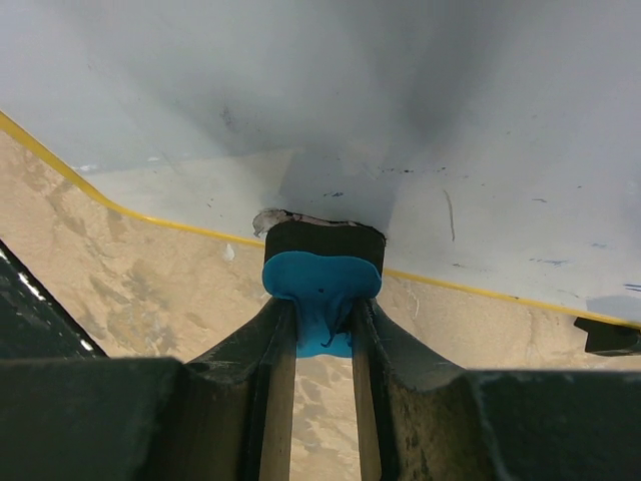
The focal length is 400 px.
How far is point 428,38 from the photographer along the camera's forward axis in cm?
6.1

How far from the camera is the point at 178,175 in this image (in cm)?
11.3

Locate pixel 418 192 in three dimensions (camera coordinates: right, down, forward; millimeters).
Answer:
(22, -13, 98)

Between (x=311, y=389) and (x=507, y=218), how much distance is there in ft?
0.570

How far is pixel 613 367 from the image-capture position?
21.2 cm

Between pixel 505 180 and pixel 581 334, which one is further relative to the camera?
pixel 581 334

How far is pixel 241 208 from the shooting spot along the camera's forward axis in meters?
0.124

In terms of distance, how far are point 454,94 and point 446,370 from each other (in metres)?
0.052

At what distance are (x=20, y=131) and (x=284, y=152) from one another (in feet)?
0.257

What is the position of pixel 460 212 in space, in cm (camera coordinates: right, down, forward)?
(3.4, -0.9, 10.3)

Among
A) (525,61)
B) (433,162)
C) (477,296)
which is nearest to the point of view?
(525,61)

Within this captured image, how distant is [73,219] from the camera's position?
195mm

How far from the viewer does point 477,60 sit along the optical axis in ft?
0.204

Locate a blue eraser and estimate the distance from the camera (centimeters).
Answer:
(323, 276), 11.6 centimeters

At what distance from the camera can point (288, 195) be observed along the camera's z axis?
0.111m

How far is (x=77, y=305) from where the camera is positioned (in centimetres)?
22.0

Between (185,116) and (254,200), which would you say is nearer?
(185,116)
